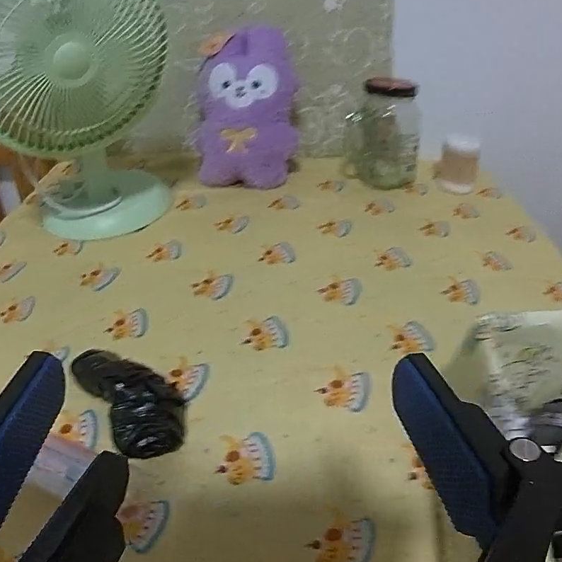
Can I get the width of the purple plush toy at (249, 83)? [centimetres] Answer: 11.9 centimetres
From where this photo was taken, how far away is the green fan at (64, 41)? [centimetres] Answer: 33.9 centimetres
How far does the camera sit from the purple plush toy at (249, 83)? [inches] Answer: 21.3 inches
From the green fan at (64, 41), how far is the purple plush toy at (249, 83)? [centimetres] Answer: 26.7 centimetres
